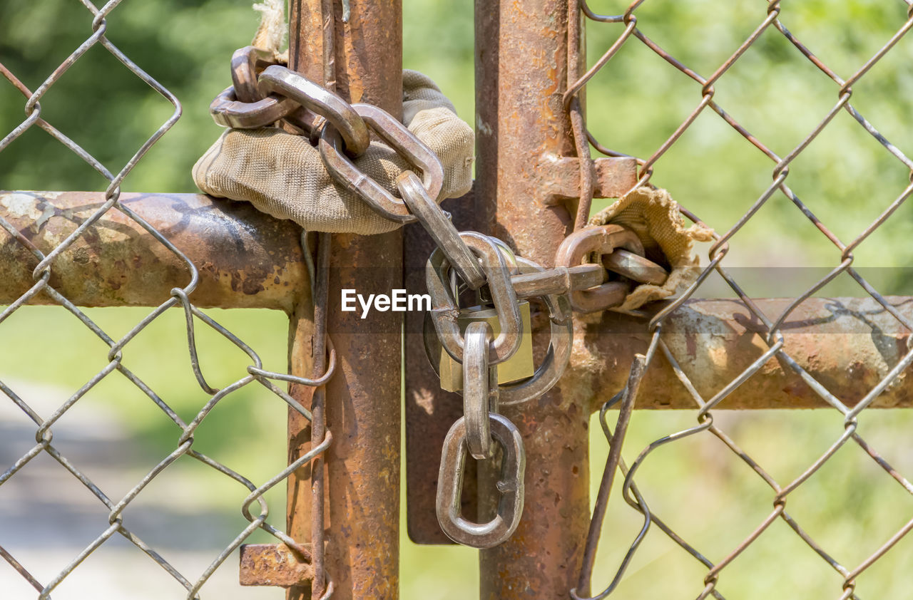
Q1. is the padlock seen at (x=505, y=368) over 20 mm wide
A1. Yes

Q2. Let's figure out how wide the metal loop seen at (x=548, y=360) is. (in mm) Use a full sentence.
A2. The metal loop seen at (x=548, y=360) measures 64 mm across.

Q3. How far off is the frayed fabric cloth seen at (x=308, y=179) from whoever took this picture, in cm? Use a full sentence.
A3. The camera is separated from the frayed fabric cloth seen at (x=308, y=179) by 59.0 cm.

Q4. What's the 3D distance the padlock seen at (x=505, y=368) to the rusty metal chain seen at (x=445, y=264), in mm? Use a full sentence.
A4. As the crow flies, the padlock seen at (x=505, y=368) to the rusty metal chain seen at (x=445, y=264) is 54 mm.

